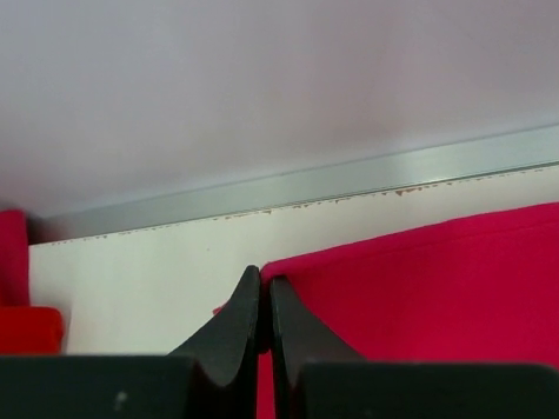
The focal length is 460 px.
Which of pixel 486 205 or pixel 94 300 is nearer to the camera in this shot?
pixel 486 205

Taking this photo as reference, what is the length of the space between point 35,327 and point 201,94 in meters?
0.16

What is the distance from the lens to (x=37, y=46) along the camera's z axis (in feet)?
0.59

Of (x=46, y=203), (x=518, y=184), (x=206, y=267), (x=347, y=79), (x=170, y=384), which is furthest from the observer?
(x=46, y=203)

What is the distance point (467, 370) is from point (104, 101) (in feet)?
0.70

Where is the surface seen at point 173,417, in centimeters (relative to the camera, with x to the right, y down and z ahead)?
(-0.7, 1.4, 3.1)

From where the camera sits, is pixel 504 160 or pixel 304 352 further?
pixel 504 160

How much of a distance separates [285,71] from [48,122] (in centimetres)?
12.1

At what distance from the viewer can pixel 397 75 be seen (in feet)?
0.68

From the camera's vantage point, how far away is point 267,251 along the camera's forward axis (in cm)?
25.3

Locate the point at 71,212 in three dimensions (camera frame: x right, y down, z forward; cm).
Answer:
(-14.7, 0.2, 32.4)

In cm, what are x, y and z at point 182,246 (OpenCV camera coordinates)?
(-5.7, 2.2, 27.0)

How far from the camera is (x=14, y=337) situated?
23.7 centimetres

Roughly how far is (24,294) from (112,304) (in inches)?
2.57

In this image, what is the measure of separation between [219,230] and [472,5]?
16.7 cm

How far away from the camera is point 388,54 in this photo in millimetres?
194

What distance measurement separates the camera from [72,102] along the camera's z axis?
0.21m

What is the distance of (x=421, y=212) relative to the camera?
23.7 cm

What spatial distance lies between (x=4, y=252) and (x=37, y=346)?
8.1cm

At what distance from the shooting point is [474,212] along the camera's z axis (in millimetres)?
230

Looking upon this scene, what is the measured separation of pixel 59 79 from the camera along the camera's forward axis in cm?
19.9

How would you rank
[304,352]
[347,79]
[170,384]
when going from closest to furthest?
[170,384] → [304,352] → [347,79]

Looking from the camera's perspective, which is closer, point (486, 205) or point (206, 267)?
point (486, 205)
